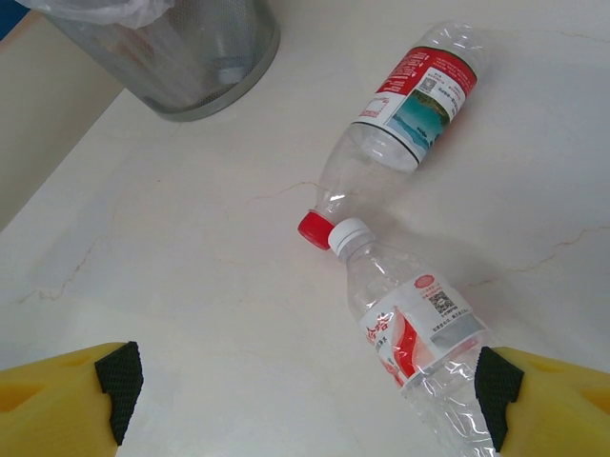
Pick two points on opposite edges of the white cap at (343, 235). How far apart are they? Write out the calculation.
Physical span ≈ 3.0 cm
Endpoints: (330, 244), (364, 224)
Apparent span = √((364 − 330)² + (244 − 224)²) = 39 px
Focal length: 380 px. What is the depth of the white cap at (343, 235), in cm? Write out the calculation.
Distance from the camera = focal length × physical span / apparent span = 380 × 3.0 / 39 = 29.2 cm
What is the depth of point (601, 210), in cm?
26.2
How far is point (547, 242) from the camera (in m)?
0.27
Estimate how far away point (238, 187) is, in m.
0.41
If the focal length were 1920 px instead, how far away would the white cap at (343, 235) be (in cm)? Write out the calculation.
Distance from the camera = focal length × physical span / apparent span = 1920 × 3.0 / 39 = 147.7 cm
